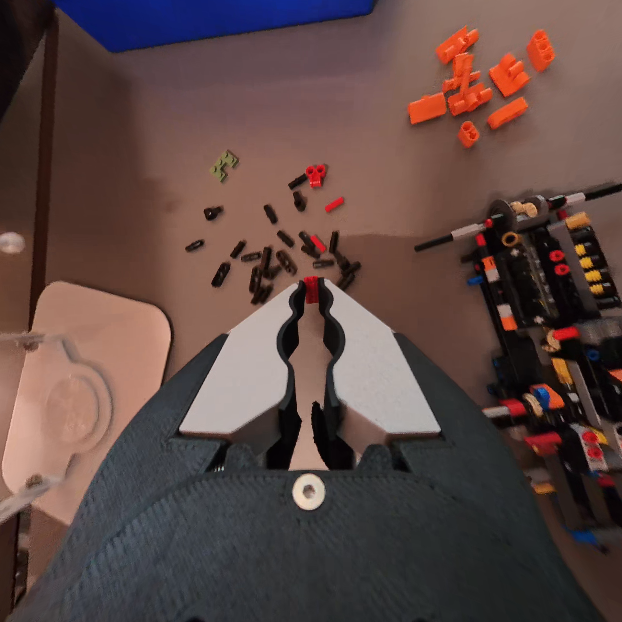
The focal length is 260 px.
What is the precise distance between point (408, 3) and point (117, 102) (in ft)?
0.920

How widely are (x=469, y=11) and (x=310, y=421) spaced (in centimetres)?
33.0

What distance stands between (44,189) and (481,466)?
16.93 inches

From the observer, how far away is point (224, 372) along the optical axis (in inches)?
3.12

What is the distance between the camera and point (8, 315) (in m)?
0.288

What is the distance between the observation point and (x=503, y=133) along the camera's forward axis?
0.183m

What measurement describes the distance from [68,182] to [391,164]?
12.88 inches

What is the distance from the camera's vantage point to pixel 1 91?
0.291 meters

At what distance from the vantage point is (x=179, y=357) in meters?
0.237

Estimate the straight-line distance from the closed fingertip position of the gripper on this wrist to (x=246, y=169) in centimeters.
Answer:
14.4

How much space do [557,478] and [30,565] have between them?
1.561 ft

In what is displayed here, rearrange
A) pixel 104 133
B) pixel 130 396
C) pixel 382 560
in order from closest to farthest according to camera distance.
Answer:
pixel 382 560, pixel 130 396, pixel 104 133

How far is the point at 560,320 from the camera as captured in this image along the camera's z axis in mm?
150

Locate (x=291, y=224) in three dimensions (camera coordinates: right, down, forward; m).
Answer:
(-0.017, -0.072, 0.217)

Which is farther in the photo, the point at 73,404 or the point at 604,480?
the point at 73,404

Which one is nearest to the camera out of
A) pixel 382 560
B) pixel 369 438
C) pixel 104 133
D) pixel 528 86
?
pixel 382 560

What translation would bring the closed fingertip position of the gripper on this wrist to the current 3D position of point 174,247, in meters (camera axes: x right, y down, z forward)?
(-0.127, -0.043, 0.091)

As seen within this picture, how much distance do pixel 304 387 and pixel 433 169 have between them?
0.193 m

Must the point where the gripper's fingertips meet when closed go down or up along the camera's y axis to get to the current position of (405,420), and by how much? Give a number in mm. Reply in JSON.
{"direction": "down", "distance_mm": 43}

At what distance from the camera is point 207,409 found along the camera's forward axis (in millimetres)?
69

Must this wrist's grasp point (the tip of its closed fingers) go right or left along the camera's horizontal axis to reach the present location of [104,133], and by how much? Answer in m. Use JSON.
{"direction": "left", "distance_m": 0.211}

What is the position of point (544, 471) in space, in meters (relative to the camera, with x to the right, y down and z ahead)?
(0.144, 0.099, 0.161)

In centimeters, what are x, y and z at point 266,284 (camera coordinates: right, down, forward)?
(-3.7, -2.2, 22.1)

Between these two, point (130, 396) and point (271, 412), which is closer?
point (271, 412)

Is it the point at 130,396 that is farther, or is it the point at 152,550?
the point at 130,396

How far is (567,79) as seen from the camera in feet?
0.576

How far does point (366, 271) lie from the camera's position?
20.2 cm
